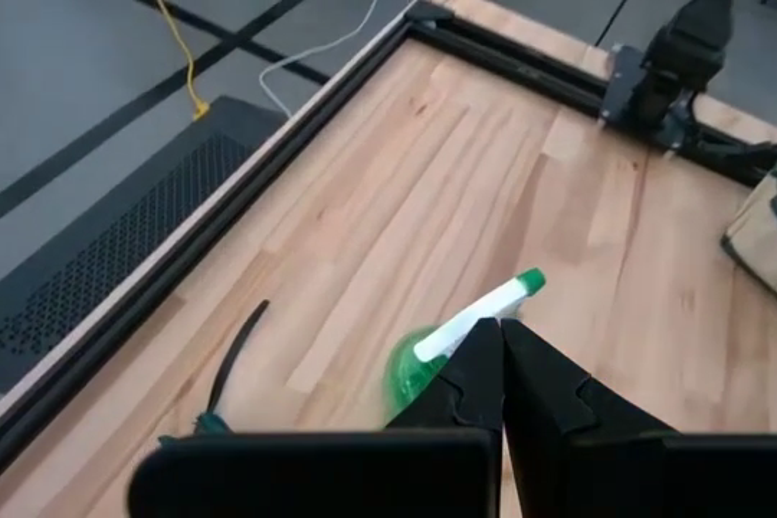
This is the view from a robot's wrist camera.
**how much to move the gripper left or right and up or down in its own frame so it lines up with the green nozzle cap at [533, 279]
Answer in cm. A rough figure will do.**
right by 4cm and down by 6cm

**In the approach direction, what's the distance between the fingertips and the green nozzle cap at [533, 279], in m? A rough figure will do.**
0.18m

